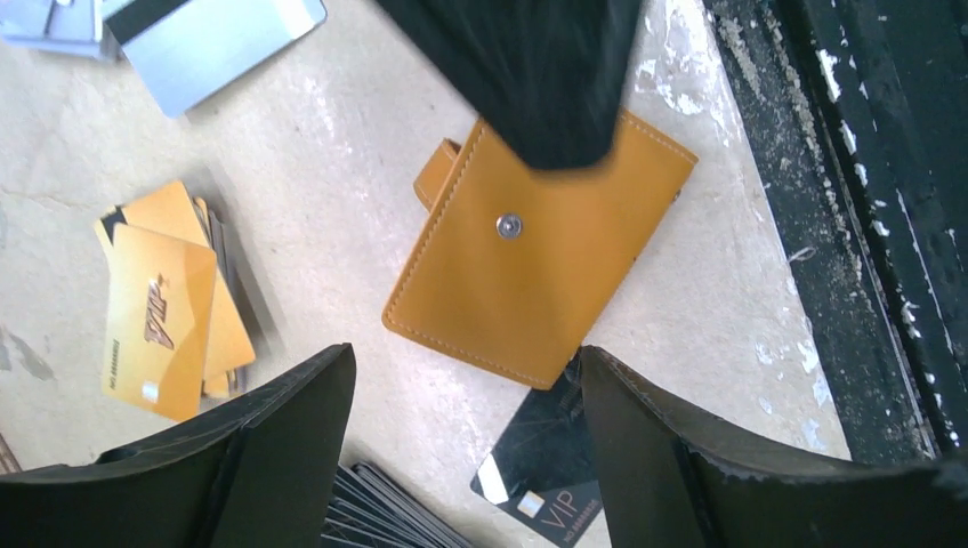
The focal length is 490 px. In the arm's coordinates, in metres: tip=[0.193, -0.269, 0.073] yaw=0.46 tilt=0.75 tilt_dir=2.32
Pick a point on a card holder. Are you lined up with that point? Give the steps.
Card holder: pixel (532, 239)
Going straight down, the gripper lands at: (492, 333)
Gap right in the picture: about 0.014 m
Gap up in the picture: about 0.035 m
Picture right, in the arm's axes = (cos(yaw), sin(yaw)) = (cos(0.46), sin(0.46)) = (0.896, 0.444)
Picture up, in the arm's axes = (-sin(yaw), cos(yaw)) = (-0.444, 0.896)
Move = gap right * picture right + gap up * picture up = 0.014 * (0.896, 0.444) + 0.035 * (-0.444, 0.896) = (-0.003, 0.038) m
Goal = tip + move = (0.193, -0.269) + (-0.003, 0.038) = (0.190, -0.231) m
Length of the move = sqrt((-0.003)^2 + 0.038^2) = 0.038 m
Lined up (within 0.02 m)? 0.038 >= 0.02, so no
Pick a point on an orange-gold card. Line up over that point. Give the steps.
Orange-gold card: pixel (162, 267)
Going straight down, the gripper lands at: (492, 333)
Gap right in the picture: about -0.152 m
Gap up in the picture: about 0.020 m
Picture right, in the arm's axes = (cos(yaw), sin(yaw)) = (cos(0.46), sin(0.46)) = (0.896, 0.444)
Picture up, in the arm's axes = (-sin(yaw), cos(yaw)) = (-0.444, 0.896)
Move = gap right * picture right + gap up * picture up = -0.152 * (0.896, 0.444) + 0.020 * (-0.444, 0.896) = (-0.145, -0.050) m
Goal = tip + move = (0.193, -0.269) + (-0.145, -0.050) = (0.048, -0.319) m
Length of the move = sqrt((-0.145)^2 + (-0.050)^2) = 0.153 m
Lined up before moving (within 0.02 m)? 0.153 >= 0.02, so no
